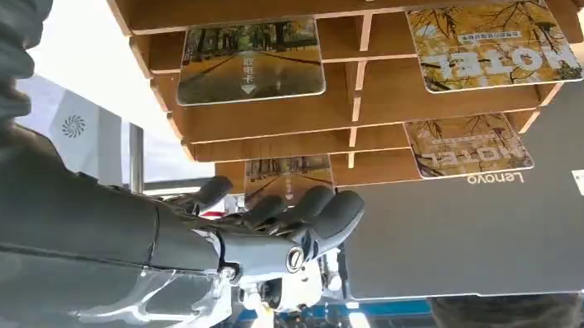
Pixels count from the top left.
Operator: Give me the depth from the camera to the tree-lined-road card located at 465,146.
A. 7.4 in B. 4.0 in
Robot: A.
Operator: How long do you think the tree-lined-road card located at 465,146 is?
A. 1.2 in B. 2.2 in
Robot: B.
